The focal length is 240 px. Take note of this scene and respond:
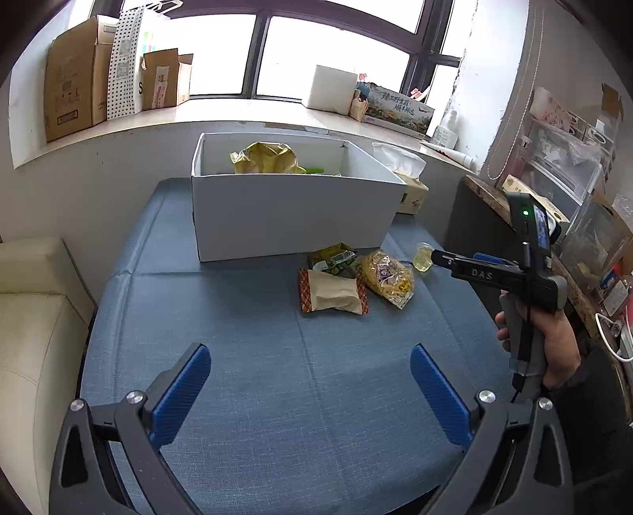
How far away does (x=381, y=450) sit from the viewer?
175mm

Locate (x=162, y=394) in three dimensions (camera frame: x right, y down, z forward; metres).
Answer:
(-0.053, 0.043, 0.067)

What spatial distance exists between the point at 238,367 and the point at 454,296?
13.26 inches

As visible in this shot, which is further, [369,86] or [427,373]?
[369,86]

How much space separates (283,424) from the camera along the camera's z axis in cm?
18.2

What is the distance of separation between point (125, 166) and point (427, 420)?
27.28 inches

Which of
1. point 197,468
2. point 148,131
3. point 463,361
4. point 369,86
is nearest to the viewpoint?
point 197,468

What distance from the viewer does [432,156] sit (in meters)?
0.56

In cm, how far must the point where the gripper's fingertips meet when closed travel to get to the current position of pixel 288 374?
10.9

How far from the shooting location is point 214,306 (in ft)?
0.83

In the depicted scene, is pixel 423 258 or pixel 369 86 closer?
pixel 423 258

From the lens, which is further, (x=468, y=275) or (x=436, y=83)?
(x=436, y=83)

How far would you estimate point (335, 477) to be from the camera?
0.502 feet

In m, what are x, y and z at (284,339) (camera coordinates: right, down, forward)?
(-0.029, 0.067, 0.245)

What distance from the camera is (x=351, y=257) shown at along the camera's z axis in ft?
0.98

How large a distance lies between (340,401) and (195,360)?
0.16 metres

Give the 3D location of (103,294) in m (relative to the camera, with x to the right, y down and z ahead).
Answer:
(-0.264, 0.025, 0.222)

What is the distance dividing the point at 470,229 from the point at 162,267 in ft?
3.27

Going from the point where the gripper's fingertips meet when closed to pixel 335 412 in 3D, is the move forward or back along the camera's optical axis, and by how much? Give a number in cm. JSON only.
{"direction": "forward", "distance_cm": 6.8}

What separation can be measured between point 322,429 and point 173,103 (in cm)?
88.6

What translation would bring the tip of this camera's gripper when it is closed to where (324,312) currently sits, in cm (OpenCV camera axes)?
(1.4, 0.9, 14.9)

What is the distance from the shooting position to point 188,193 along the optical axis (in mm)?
411

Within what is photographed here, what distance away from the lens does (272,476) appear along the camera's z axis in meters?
0.15

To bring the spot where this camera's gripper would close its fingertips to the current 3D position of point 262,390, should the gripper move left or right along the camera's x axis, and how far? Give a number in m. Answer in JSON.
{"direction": "left", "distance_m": 0.045}

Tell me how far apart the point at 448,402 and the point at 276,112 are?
698 mm

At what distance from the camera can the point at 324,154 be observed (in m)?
0.45

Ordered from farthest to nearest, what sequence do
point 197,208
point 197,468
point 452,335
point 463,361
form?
point 452,335
point 463,361
point 197,208
point 197,468
